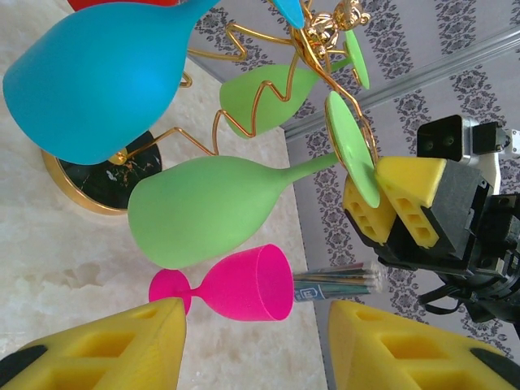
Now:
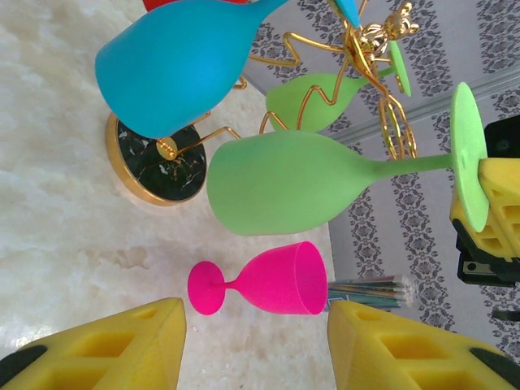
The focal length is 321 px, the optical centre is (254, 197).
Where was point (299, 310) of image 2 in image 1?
[263, 317]
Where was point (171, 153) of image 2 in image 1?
[119, 157]
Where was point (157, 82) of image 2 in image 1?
[71, 93]
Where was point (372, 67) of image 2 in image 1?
[324, 60]
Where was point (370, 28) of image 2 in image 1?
[319, 17]
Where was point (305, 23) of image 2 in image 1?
[261, 7]
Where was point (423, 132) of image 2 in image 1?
[386, 115]
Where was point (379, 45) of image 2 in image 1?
[330, 37]
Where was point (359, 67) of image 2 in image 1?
[309, 61]
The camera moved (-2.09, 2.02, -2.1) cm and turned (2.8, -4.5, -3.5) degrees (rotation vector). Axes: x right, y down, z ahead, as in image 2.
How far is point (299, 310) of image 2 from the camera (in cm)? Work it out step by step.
Same point in image 1: (263, 317)
Lens distortion: small
Without the rotation = (263, 317) rotated by (-2.8, 4.5, 3.5) degrees = (281, 337)
Shift in y = 337 - 310 = 27 px
Pixels from centre = 337 - 197 = 140 px
Depth = (focal length * move down - pixels from centre * move ahead) / shift = (321 * 2.02 - 140 * (-2.1)) / 27 = (648.42 - (-294)) / 27 = 942.42 / 27 = 34.9 cm
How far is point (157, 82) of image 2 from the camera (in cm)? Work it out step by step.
Same point in image 1: (71, 93)
Lens distortion: small
Without the rotation = (71, 93) rotated by (-2.8, 4.5, 3.5) degrees = (111, 104)
Shift in x = 111 - 157 = -46 px
Pixels from centre = 111 - 254 = -143 px
Depth = (focal length * move right - pixels from centre * move ahead) / shift = (321 * (-2.09) - (-143) * (-2.1)) / (-46) = (-670.89 - 300.3) / (-46) = -971.19 / (-46) = 21.1 cm
